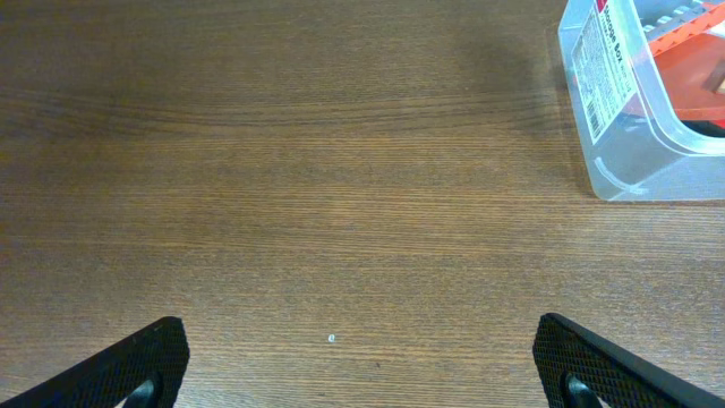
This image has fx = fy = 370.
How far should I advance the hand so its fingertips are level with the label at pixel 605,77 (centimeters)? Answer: 16.2 centimeters
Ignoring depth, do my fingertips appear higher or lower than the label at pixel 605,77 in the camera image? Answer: lower
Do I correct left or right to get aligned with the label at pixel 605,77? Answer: right
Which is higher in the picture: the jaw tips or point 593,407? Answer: the jaw tips
